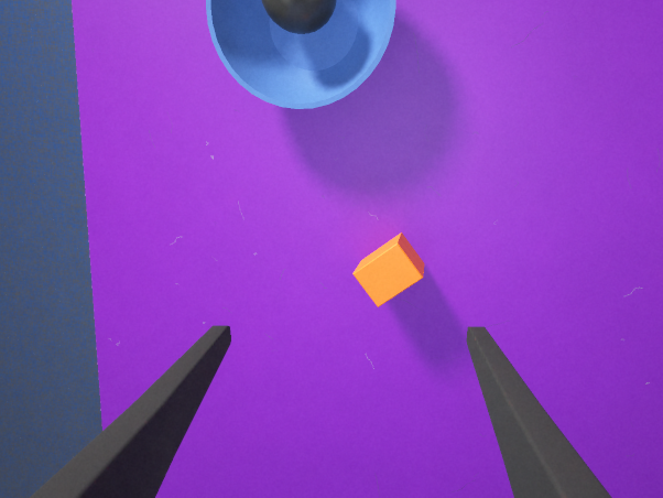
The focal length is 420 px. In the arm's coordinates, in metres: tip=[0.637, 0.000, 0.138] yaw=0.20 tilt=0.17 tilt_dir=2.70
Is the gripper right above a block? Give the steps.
Block: pixel (390, 270)
Where the gripper would land: (380, 266)
Offset right in the picture ≈ 0.006 m
Offset up in the picture ≈ -0.002 m
Picture right, in the arm's axes = (cos(yaw), sin(yaw)) = (cos(0.20), sin(0.20)) = (0.980, 0.199)
Picture up, in the arm's axes = (-sin(yaw), cos(yaw)) = (-0.199, 0.980)
Move = offset right × picture right + offset up × picture up = 0.006 × (0.980, 0.199) + (-0.002) × (-0.199, 0.980) = (0.006, -0.001) m
New position = tip + move = (0.637, 0.000) + (0.006, -0.001) = (0.643, -0.001) m
Distance to move = √(0.006² + (-0.001)²) = 0.006 m
Lined up (within 0.02 m)? 0.006 < 0.02, so yes
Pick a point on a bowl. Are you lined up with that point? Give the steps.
Bowl: pixel (301, 57)
Where the gripper would land: (380, 266)
Offset right in the picture ≈ -0.055 m
Offset up in the picture ≈ 0.126 m
Picture right, in the arm's axes = (cos(yaw), sin(yaw)) = (cos(0.20), sin(0.20)) = (0.980, 0.199)
Picture up, in the arm's axes = (-sin(yaw), cos(yaw)) = (-0.199, 0.980)
Move = offset right × picture right + offset up × picture up = -0.055 × (0.980, 0.199) + 0.126 × (-0.199, 0.980) = (-0.079, 0.113) m
New position = tip + move = (0.637, 0.000) + (-0.079, 0.113) = (0.558, 0.113) m
Distance to move = √((-0.079)² + 0.113²) = 0.138 m
Lined up (within 0.02 m)? 0.138 ≥ 0.02, so no
